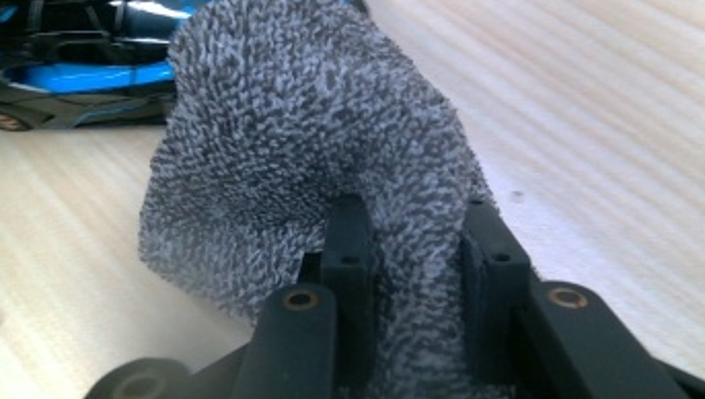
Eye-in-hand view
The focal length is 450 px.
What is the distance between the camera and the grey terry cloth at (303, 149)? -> approx. 8.5 cm
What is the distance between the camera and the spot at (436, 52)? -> approx. 14.0 cm
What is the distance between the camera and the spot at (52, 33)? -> approx. 12.8 cm
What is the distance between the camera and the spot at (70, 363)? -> approx. 13.3 cm
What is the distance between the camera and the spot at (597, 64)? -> approx. 13.0 cm
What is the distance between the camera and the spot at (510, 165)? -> approx. 12.6 cm
